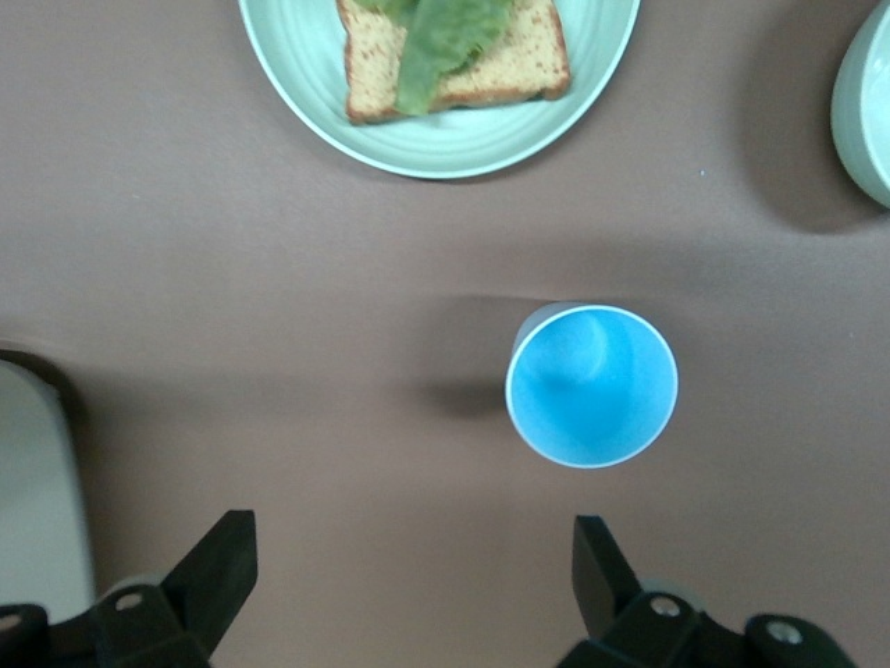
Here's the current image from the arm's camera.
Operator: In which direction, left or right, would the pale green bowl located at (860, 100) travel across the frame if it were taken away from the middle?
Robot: right
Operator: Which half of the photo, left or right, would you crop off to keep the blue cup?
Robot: left
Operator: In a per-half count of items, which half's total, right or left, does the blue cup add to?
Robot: right
